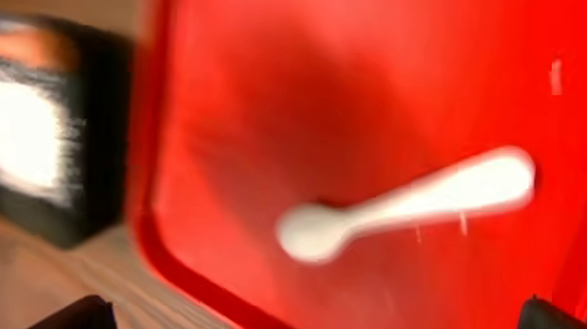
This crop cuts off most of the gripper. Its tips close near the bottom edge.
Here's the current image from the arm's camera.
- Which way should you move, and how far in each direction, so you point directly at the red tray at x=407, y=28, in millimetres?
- Translate 47 mm right and 26 mm up.
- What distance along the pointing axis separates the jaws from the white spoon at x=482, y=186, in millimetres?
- Something like 131 mm.
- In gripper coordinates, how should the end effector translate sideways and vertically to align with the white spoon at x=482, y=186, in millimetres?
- Move 82 mm right and 43 mm down.
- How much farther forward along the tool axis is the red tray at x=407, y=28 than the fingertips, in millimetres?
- 172 mm ahead.
